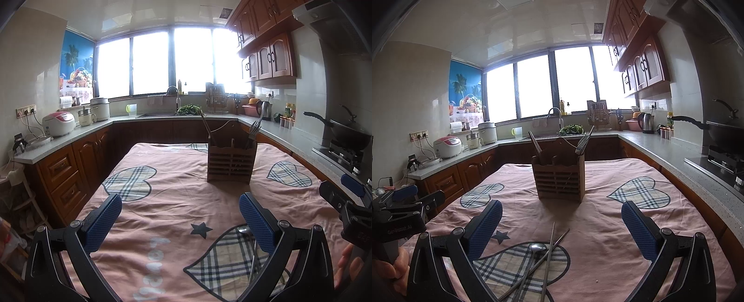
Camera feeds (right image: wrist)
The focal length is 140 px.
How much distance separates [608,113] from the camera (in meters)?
1.718

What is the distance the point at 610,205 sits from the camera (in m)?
0.367

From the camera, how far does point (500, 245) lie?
250mm

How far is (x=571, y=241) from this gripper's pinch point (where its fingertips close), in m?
0.186

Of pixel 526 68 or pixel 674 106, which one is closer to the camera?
pixel 674 106

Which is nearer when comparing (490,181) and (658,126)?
(490,181)

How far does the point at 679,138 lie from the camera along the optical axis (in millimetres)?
721

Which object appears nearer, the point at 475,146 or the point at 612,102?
the point at 475,146

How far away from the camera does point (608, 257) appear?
0.668ft

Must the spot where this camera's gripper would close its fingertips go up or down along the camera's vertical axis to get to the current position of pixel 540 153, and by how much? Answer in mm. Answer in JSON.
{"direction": "up", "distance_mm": 56}

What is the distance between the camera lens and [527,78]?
212.9 cm

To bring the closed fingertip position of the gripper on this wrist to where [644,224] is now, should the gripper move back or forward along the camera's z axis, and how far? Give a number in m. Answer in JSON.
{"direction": "back", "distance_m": 0.056}

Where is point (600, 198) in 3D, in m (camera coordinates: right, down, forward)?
(0.117, 0.118, 0.408)

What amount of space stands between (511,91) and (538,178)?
2.335m

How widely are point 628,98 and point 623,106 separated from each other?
17.3 cm

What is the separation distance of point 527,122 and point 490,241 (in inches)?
79.71

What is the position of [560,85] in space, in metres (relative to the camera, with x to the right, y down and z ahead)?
(-0.010, -1.184, 2.084)

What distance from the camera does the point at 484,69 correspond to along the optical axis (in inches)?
82.28

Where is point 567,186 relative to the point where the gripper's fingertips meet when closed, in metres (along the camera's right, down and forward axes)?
(0.016, 0.041, 0.277)

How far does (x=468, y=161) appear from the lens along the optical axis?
1176mm

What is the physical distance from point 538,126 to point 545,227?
190.9cm

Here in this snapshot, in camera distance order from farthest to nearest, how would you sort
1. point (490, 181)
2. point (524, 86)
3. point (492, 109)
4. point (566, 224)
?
point (492, 109), point (524, 86), point (490, 181), point (566, 224)

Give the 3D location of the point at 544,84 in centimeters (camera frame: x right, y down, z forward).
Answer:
(-26.2, -122.3, 211.6)

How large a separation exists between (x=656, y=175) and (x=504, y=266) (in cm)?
57.2

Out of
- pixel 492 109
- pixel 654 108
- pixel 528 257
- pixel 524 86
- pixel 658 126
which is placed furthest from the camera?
pixel 492 109

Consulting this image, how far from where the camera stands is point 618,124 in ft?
5.645

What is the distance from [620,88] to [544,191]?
207.1 cm
